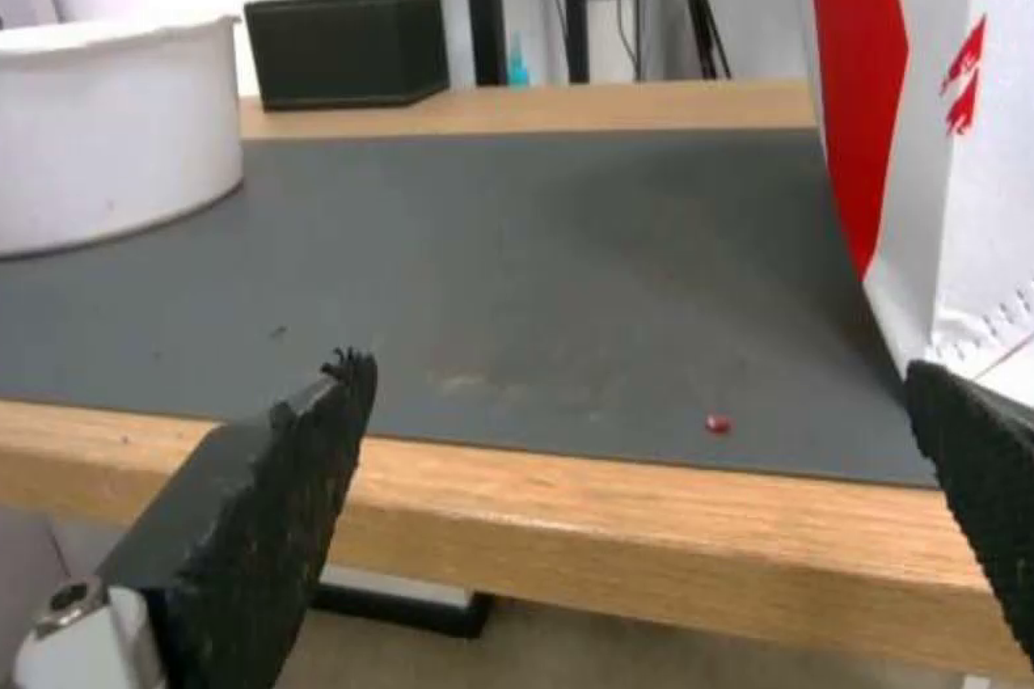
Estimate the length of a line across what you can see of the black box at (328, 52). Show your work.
Physical size ≈ 22.8 cm
Opposite edges: (255, 58), (444, 43)
Size in pixels = √((444 - 255)² + (58 - 43)²) = 190 px
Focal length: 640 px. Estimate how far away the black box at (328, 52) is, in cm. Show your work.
Depth = focal length · physical size / size in pixels = 640 · 22.8 / 190 = 76.8 cm
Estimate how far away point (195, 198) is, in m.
0.459
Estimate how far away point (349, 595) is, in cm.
129.6
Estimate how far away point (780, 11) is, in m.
2.772
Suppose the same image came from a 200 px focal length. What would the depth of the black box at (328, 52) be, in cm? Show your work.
Depth = focal length · physical size / size in pixels = 200 · 22.8 / 190 = 24.0 cm
